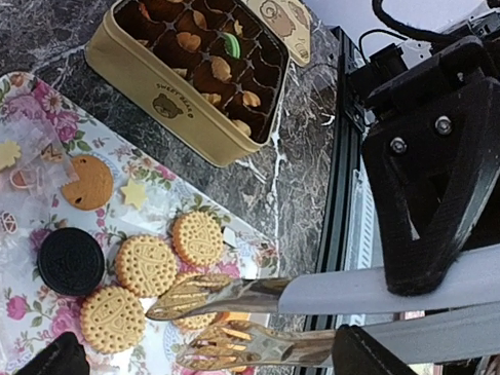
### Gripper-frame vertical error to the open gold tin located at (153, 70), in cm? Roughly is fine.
The up/down offset of the open gold tin located at (153, 70) from the tool axis, in gripper coordinates, is 4 cm up.

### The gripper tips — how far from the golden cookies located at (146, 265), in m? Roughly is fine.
Something like 0.16 m.

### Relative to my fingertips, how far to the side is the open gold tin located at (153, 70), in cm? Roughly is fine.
For the open gold tin located at (153, 70): 4 cm left.

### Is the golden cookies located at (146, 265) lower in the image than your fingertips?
No.

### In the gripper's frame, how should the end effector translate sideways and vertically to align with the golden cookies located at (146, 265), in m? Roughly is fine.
In the gripper frame, pointing the fingers straight at the golden cookies located at (146, 265) calls for a shift of 0.05 m left and 0.08 m down.

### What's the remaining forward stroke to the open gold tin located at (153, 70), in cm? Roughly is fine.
Approximately 22 cm.

